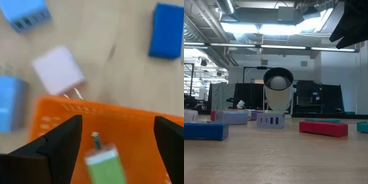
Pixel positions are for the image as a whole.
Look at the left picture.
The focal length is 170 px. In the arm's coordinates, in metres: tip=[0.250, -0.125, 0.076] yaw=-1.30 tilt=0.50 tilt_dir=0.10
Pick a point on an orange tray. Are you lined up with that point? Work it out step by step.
Orange tray: pixel (140, 143)
Where the gripper would land: (104, 120)
Error right in the image ≈ 0.042 m
Error up in the image ≈ -0.025 m
Image right, in the arm's axes = (cos(yaw), sin(yaw)) = (cos(-1.30), sin(-1.30)) = (0.267, -0.964)
Image up, in the arm's axes = (-sin(yaw), cos(yaw)) = (0.964, 0.267)
Move = error right * image right + error up * image up = 0.042 * (0.267, -0.964) + (-0.025) * (0.964, 0.267) = (-0.013, -0.047) m
Target = tip + move = (0.250, -0.125) + (-0.013, -0.047) = (0.237, -0.172) m
Length of the move = sqrt((-0.013)^2 + (-0.047)^2) = 0.049 m
Lined up (within 0.02 m)? 0.049 >= 0.02, so no
